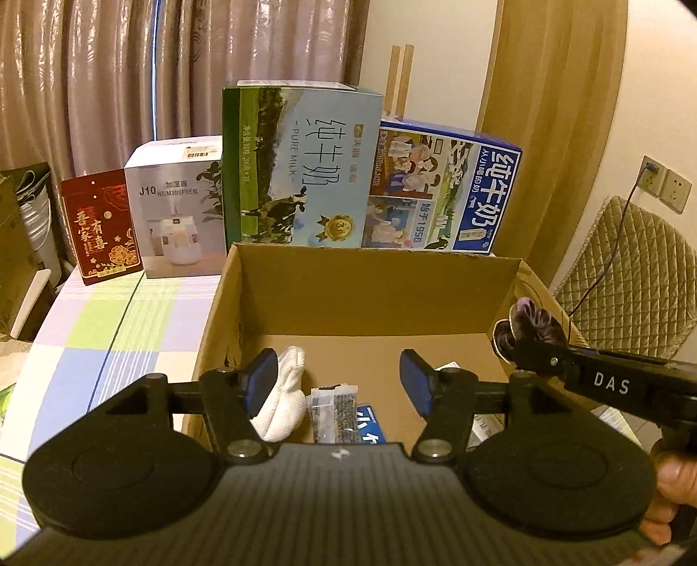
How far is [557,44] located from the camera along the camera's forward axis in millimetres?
452

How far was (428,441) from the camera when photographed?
0.062m

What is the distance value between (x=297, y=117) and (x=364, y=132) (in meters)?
0.091

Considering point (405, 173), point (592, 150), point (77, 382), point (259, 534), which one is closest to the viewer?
point (259, 534)

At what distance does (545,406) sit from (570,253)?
3.357 ft

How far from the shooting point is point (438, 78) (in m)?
0.651

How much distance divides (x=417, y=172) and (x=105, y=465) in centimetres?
51.8

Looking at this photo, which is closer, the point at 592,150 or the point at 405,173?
the point at 405,173

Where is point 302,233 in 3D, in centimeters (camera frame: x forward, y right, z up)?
(46.9, -5.6, 6.3)

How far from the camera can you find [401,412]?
1.060ft

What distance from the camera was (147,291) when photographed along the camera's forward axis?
419 millimetres

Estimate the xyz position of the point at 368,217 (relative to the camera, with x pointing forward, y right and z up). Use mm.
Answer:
(524, 45, 97)

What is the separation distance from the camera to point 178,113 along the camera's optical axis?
1.042m

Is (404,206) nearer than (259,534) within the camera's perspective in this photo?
No

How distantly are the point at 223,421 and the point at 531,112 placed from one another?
2.495 ft

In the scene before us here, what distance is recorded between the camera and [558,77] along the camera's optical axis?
506mm

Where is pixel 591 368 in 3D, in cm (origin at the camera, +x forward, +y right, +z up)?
(11.1, 11.4, -4.2)

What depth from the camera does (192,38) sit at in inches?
35.02

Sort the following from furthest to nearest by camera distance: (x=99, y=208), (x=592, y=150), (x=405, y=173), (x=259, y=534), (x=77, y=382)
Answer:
(x=592, y=150) → (x=405, y=173) → (x=99, y=208) → (x=77, y=382) → (x=259, y=534)

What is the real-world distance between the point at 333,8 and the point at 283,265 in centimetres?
122.4

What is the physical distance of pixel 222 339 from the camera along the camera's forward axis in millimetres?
245

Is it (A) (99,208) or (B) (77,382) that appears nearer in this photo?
(B) (77,382)

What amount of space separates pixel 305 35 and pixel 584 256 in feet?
4.167
